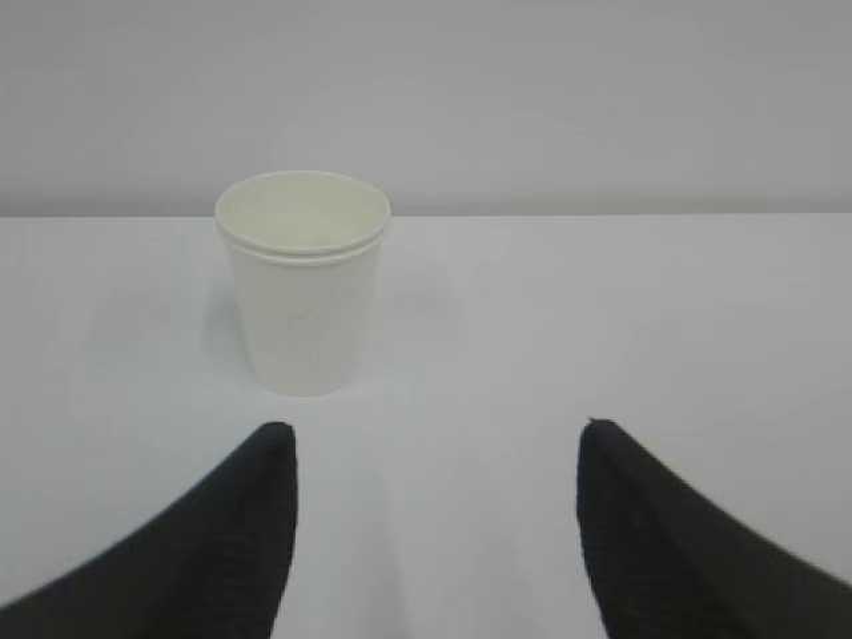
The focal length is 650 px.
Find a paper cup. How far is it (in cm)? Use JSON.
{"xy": [304, 285], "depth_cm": 26.2}
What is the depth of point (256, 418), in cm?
28.9
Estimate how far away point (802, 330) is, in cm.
38.5
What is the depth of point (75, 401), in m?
0.288
